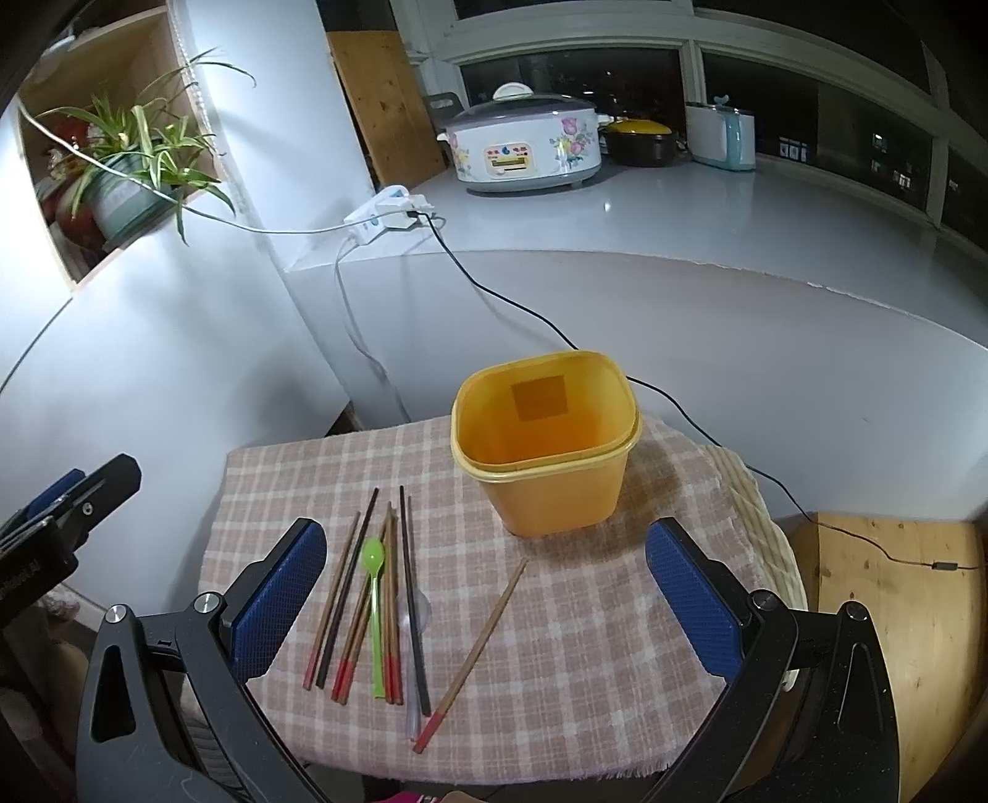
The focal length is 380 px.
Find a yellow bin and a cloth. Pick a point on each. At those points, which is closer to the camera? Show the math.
Yellow bin: at (540, 495), depth ≈ 28.6 cm
Cloth: at (588, 679), depth ≈ 25.3 cm
Compare the depths: 25.3 < 28.6
Closer: cloth
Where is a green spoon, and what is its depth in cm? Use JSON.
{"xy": [372, 556], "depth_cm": 36.2}
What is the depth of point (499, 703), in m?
0.253
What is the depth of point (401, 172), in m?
0.721
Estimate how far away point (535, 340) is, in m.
0.480
